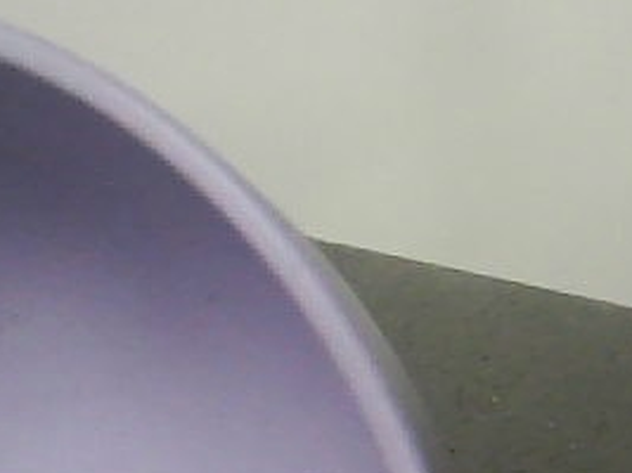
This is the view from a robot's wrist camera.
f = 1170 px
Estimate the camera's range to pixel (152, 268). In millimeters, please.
147
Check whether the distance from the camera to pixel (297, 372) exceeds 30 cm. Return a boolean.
False
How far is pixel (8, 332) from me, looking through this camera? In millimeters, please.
163
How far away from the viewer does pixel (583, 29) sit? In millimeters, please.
641
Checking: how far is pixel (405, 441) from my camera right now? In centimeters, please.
9.2
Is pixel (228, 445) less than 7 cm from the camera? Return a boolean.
False
